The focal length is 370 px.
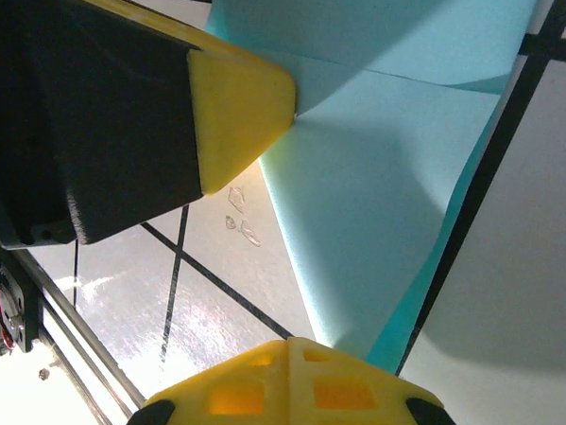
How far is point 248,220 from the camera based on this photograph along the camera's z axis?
134mm

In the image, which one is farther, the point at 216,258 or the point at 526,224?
the point at 216,258

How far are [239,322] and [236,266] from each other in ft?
0.074

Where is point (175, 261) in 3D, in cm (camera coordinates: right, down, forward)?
(-4.9, 2.2, 16.7)

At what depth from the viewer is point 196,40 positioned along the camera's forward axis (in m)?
0.093

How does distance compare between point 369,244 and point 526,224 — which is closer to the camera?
point 526,224

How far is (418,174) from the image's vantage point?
0.310ft

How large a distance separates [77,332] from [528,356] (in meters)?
0.266

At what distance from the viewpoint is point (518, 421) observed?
0.285ft

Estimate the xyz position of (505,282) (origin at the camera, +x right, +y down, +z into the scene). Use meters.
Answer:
(0.051, 0.016, 0.085)

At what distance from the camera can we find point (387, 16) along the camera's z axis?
94 millimetres

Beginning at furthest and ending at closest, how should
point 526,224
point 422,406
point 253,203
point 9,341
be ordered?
point 9,341, point 253,203, point 526,224, point 422,406

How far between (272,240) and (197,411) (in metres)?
0.073

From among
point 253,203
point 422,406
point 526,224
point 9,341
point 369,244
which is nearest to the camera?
point 422,406

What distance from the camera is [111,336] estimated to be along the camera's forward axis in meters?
0.221

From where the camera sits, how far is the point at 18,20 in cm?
6.8

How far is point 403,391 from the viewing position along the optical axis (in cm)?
6.4

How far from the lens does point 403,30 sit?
9.2cm

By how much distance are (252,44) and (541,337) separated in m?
0.113

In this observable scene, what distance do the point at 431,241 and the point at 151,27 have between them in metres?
0.082

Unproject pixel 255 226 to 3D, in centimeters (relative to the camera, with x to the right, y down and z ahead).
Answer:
(-1.0, 0.5, 13.3)

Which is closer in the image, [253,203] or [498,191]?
[498,191]
